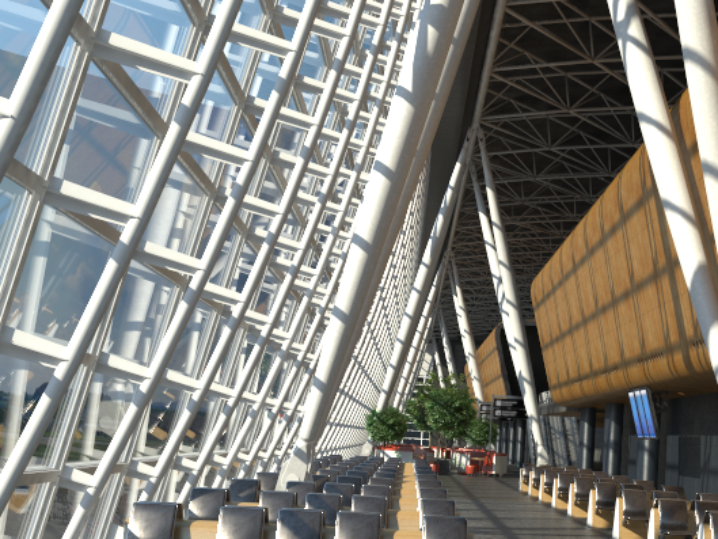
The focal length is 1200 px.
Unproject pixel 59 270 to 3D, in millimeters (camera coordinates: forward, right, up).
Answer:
(9911, -2390, -31)

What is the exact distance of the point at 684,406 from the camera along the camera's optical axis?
31.7 m

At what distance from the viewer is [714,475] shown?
27.9 metres

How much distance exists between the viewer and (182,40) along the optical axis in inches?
453

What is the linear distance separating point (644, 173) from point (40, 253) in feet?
58.4

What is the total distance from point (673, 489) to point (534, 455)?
3603 cm

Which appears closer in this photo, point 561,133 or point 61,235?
point 61,235

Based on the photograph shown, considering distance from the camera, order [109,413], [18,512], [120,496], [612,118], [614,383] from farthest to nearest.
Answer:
[612,118]
[614,383]
[120,496]
[109,413]
[18,512]

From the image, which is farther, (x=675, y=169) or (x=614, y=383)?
(x=614, y=383)

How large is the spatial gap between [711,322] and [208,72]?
43.8ft

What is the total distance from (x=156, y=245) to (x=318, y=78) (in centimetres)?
863

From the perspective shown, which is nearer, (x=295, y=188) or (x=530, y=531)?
(x=295, y=188)

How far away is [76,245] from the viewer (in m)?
10.2

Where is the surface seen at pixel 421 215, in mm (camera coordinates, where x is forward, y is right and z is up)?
(52534, 2736, 2315)

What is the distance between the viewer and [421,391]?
52467mm

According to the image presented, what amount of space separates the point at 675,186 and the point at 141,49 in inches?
542

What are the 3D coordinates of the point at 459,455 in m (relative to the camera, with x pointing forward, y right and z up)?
(51.04, 4.31, -8.01)

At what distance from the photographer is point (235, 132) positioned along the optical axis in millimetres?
14454

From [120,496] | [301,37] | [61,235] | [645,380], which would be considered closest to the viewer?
[61,235]

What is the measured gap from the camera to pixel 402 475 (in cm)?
2597

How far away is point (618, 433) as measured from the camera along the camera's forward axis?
1549 inches

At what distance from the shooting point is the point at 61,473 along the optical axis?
37.1 ft

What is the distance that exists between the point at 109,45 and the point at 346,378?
2701 cm
